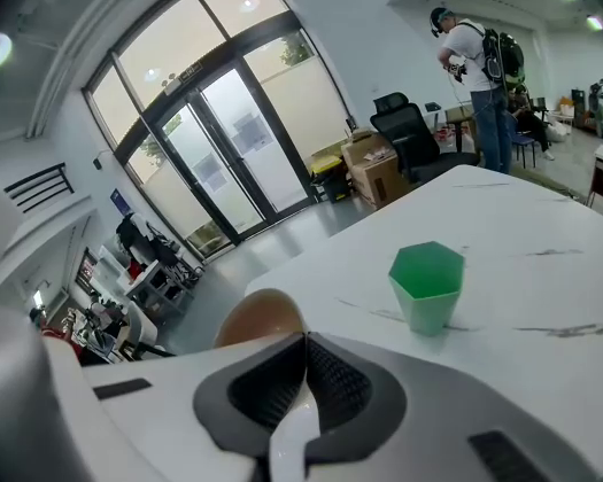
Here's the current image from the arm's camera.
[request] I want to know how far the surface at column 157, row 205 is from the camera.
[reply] 264 centimeters
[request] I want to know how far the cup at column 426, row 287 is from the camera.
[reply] 15 centimeters
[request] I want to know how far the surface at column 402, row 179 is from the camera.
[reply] 161 centimeters
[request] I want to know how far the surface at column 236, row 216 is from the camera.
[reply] 286 centimeters
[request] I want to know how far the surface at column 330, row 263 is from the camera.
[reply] 34 centimeters
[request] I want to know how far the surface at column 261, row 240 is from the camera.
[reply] 274 centimeters
